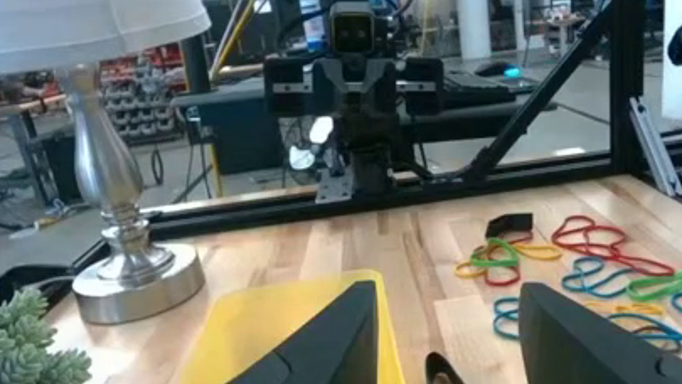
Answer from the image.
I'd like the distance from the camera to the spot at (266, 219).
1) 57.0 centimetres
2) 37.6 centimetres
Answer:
1
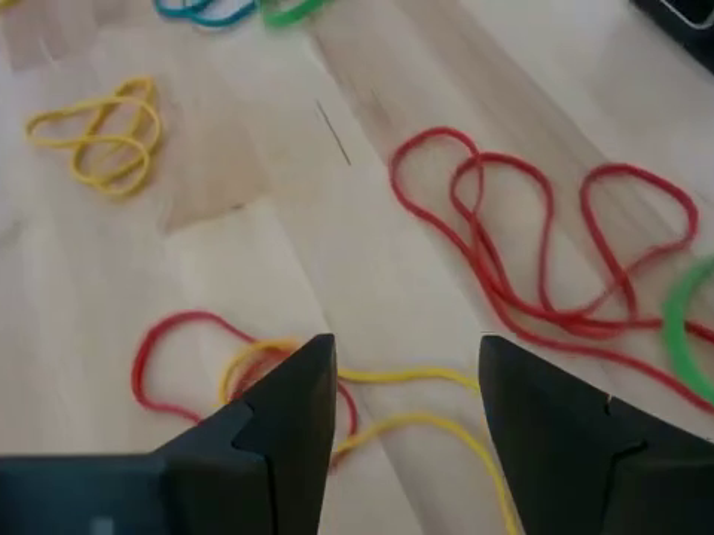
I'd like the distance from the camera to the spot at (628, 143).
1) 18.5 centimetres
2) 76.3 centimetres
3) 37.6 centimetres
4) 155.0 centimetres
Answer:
1
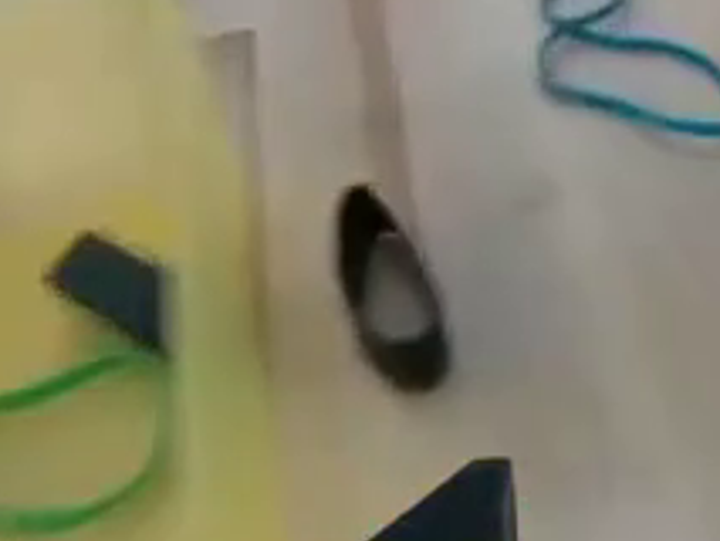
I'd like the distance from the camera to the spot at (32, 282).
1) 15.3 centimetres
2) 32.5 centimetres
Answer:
2
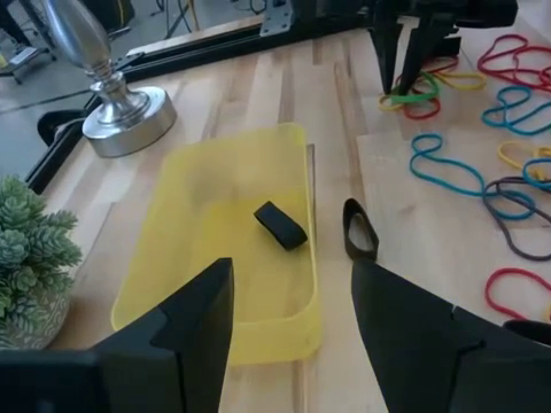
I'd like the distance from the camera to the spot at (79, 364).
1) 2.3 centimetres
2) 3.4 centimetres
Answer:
2
